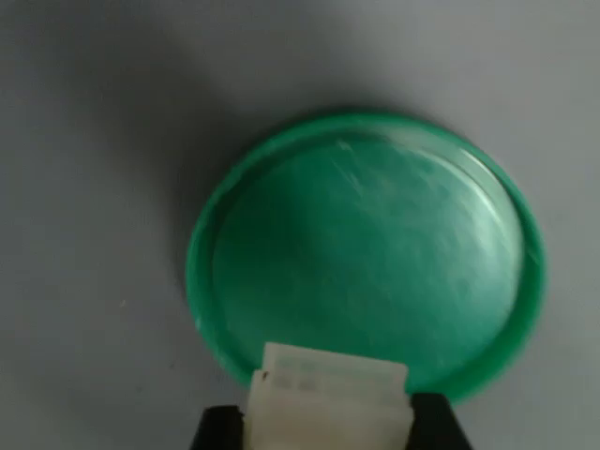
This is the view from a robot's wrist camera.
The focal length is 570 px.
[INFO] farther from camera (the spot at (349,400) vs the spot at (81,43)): The spot at (81,43).
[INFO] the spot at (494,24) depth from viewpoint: 12.0 cm.
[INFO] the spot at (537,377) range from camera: 15.8 cm.
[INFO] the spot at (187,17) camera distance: 12.3 cm.
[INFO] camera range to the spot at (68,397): 17.2 cm.
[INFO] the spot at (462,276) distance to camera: 14.2 cm.
